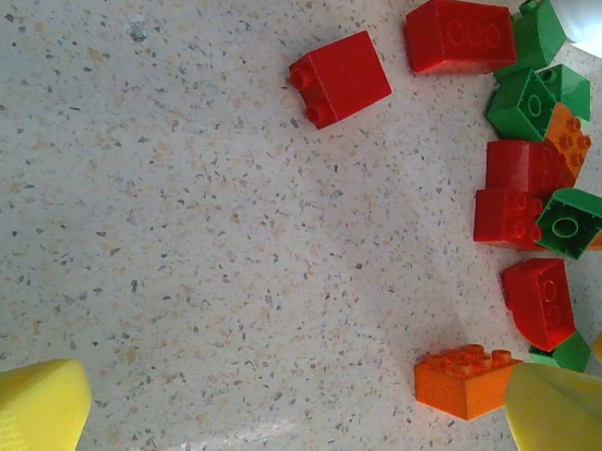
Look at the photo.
Prompt: Please estimate how far the surface at 203,388 lies from the orange brick at 465,379. Use inches.
Response: 4.7 in

Prompt: Estimate depth: the long red brick at 459,35. Use inches.
Response: 8.6 in

Prompt: Depth of the surface at 371,26 from the viewer in inches?
Response: 8.6 in

Prompt: Which is closer to the camera if you compare the surface at 203,388 and the orange brick at 465,379?
Response: the surface at 203,388

